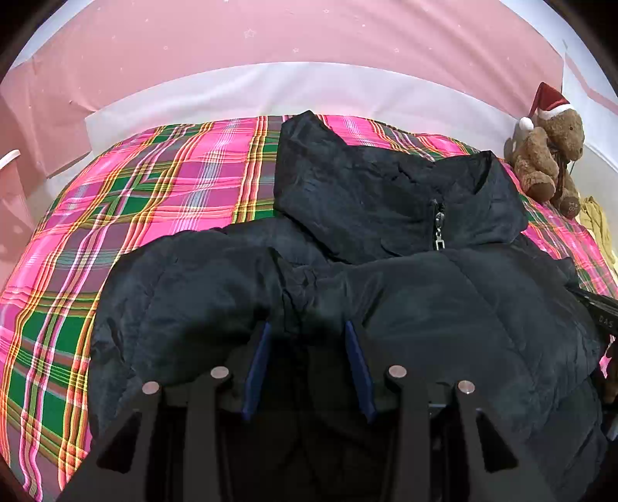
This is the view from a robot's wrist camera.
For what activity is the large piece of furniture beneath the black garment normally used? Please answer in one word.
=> Sleeping
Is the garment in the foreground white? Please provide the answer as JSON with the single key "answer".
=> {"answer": "no"}
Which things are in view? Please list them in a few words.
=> Black jacket, plaid bedspread, teddy bear, gripper jaws
Could you check if the point at column 271, row 378 is closer to the camera than 6 in? Reply YES or NO.
=> YES
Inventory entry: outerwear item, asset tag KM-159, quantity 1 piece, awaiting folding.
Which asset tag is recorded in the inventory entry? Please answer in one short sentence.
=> The recorded asset tag is KM-159.
Report the depth value at the plaid bed at pixel column 155, row 201. In inches, please.
=> 10.3 in
